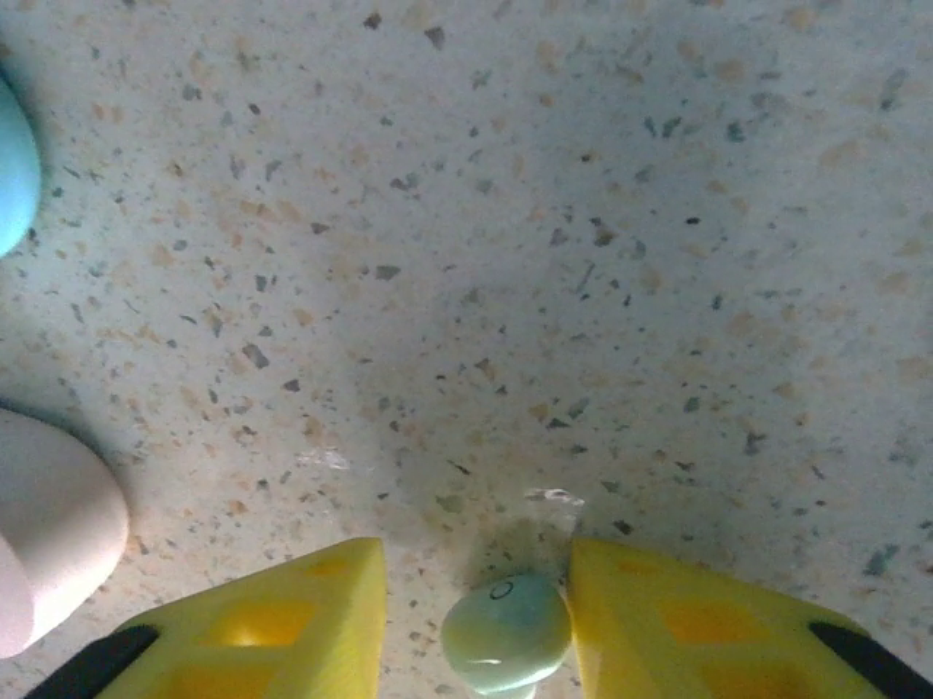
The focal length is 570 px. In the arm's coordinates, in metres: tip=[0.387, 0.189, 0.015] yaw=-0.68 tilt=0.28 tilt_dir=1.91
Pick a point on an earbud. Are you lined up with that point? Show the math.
Earbud: at (505, 632)
Spot straight below the gripper: (481, 555)
Gap right in the picture ≈ 0.006 m
Gap up in the picture ≈ -0.006 m
Picture right, in the arm's axes = (cos(yaw), sin(yaw)) = (cos(-0.68), sin(-0.68)) = (0.778, -0.629)
Picture up, in the arm's axes = (-sin(yaw), cos(yaw)) = (0.629, 0.778)
Move = gap right × picture right + gap up × picture up = 0.006 × (0.778, -0.629) + (-0.006) × (0.629, 0.778) = (0.001, -0.008) m
Target = tip + move = (0.387, 0.189) + (0.001, -0.008) = (0.388, 0.181) m
Distance to move = √(0.001² + (-0.008)²) = 0.008 m
Lined up (within 0.02 m)? 0.008 < 0.02, so yes
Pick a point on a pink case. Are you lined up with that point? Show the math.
Pink case: at (51, 524)
Spot straight below the gripper: (481, 555)
Gap right in the picture ≈ -0.071 m
Gap up in the picture ≈ 0.005 m
Picture right, in the arm's axes = (cos(yaw), sin(yaw)) = (cos(-0.68), sin(-0.68)) = (0.778, -0.629)
Picture up, in the arm's axes = (-sin(yaw), cos(yaw)) = (0.629, 0.778)
Move = gap right × picture right + gap up × picture up = -0.071 × (0.778, -0.629) + 0.005 × (0.629, 0.778) = (-0.052, 0.049) m
Target = tip + move = (0.387, 0.189) + (-0.052, 0.049) = (0.335, 0.238) m
Distance to move = √((-0.052)² + 0.049²) = 0.071 m
Lined up (within 0.02 m)? 0.071 ≥ 0.02, so no
